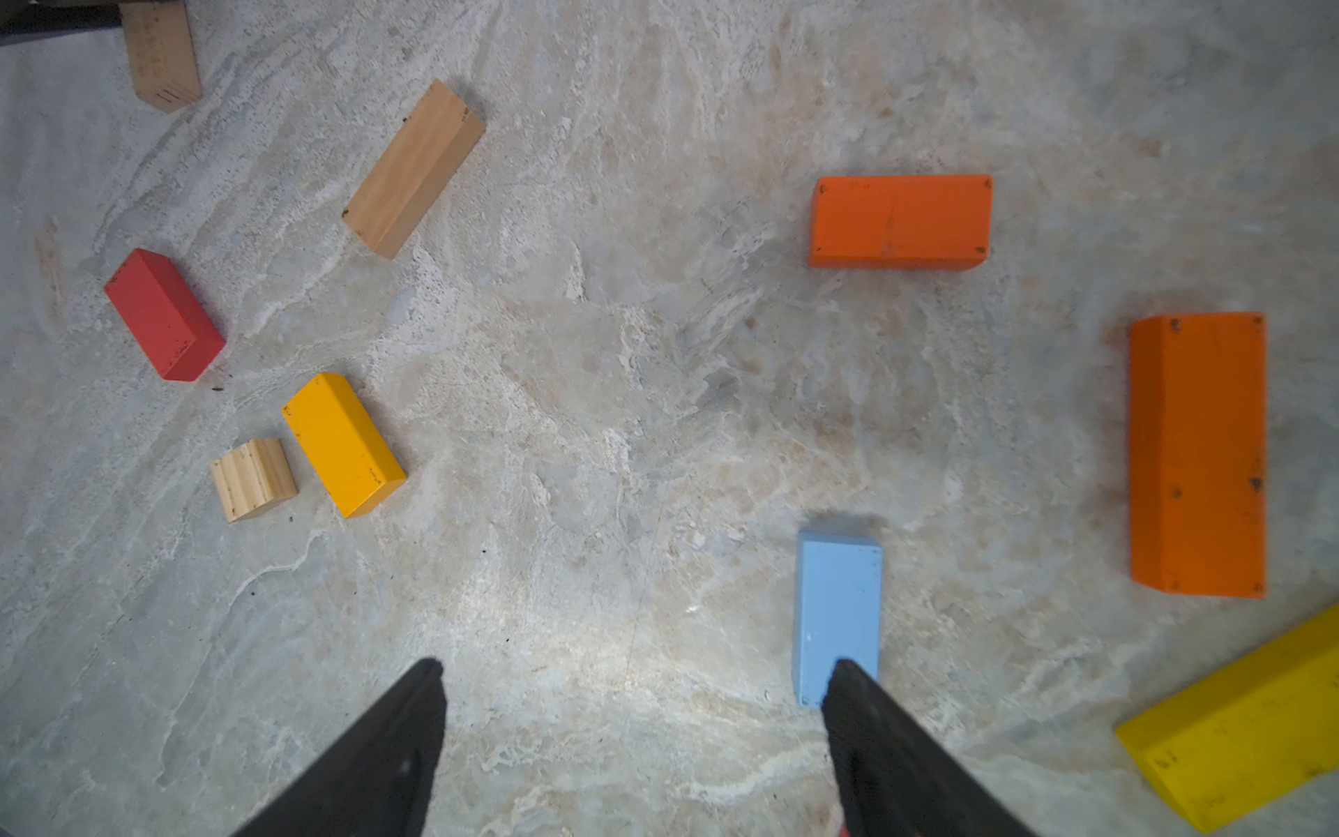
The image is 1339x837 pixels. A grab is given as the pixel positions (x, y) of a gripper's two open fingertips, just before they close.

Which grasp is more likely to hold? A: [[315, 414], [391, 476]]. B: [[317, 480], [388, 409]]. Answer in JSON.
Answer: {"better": "B", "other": "too_narrow"}

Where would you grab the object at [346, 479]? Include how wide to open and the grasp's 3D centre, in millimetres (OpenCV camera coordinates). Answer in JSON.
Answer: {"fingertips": [[314, 477], [390, 409]], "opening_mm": 53, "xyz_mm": [-142, 12, 232]}

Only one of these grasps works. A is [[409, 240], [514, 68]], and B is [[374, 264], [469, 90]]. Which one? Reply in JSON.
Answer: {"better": "B", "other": "finger_hits_object"}

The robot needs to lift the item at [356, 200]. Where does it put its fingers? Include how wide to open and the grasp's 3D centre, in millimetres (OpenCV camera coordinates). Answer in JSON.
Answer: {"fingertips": [[408, 102], [425, 255]], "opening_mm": 71, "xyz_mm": [-108, -108, 228]}

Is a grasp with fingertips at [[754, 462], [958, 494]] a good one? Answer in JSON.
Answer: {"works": false, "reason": "misses"}

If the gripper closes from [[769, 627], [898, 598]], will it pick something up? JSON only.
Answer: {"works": true}

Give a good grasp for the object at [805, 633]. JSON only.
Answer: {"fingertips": [[766, 608], [900, 618]]}

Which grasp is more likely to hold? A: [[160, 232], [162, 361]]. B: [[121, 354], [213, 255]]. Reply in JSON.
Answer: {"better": "B", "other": "slips"}

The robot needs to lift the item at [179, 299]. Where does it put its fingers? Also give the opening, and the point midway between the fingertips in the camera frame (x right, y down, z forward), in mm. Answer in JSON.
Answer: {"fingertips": [[132, 367], [220, 269]], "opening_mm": 74, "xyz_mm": [-248, -50, 251]}

